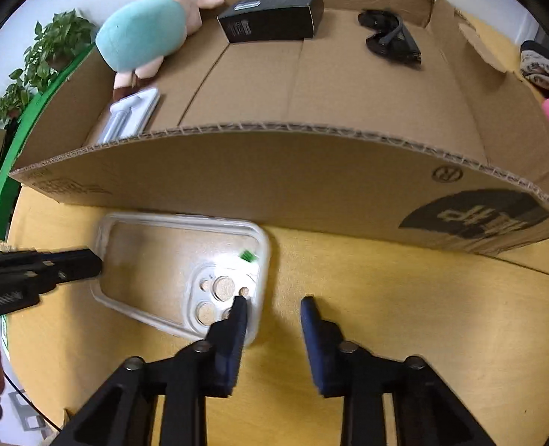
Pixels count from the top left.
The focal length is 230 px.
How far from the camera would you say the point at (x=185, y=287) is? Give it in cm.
13.2
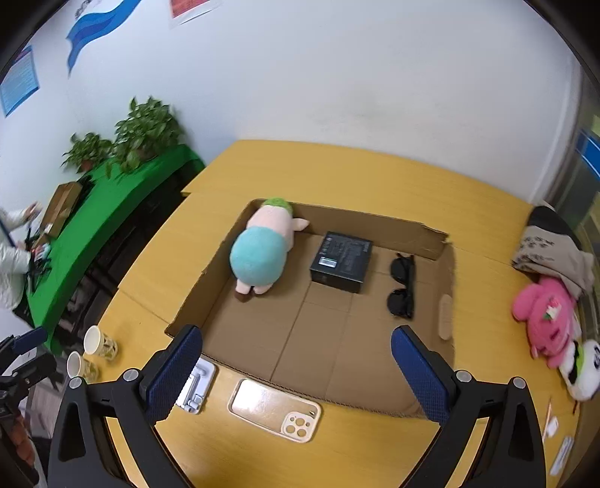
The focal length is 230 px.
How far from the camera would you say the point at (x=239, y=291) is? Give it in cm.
42.0
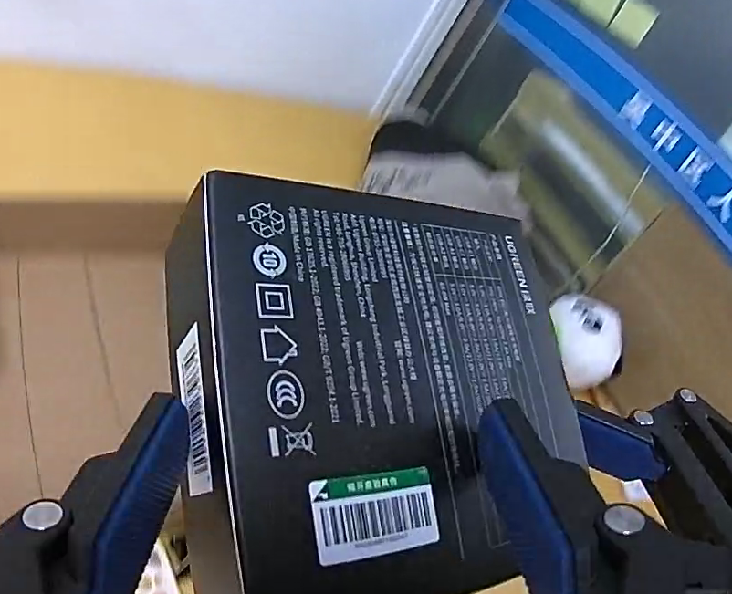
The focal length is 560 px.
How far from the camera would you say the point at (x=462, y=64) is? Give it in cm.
116.2
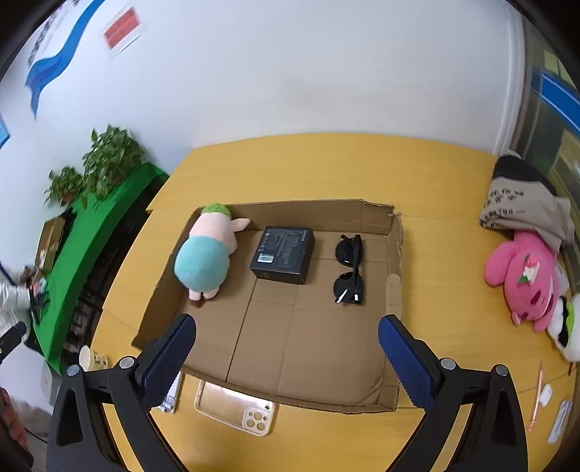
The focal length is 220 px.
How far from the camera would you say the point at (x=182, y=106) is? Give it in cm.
70.2
